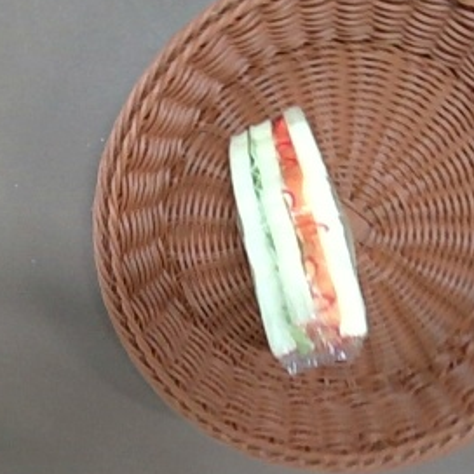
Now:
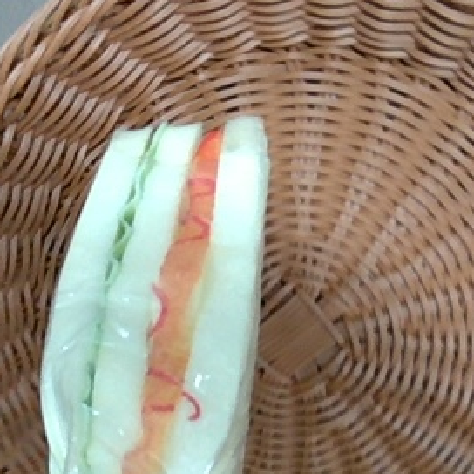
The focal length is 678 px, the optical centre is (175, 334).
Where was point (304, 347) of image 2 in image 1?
hidden
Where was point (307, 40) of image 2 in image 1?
[308, 39]
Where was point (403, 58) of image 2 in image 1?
[369, 36]
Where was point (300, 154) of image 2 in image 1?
[318, 110]
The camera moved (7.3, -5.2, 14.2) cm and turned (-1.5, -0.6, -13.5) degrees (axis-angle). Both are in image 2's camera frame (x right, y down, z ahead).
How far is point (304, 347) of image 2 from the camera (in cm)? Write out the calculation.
Same point in image 1: hidden, so can't triangulate
Depth ~ 27.6 cm
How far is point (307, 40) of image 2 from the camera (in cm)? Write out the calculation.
Same point in image 1: (308, 39)
Lens distortion: small
Without the rotation = (308, 39) rotated by (1.5, 0.6, 13.5) degrees = (385, 58)
Shift in x = 385 - 307 = 78 px
Pixels from centre = 385 - 175 = 210 px
Depth = (focal length * move right - pixels from centre * move ahead) / shift = (678 * 7.3 - 210 * 14.2) / 78 = (4949.4 - 2982) / 78 = 1967.4 / 78 = 25.2 cm
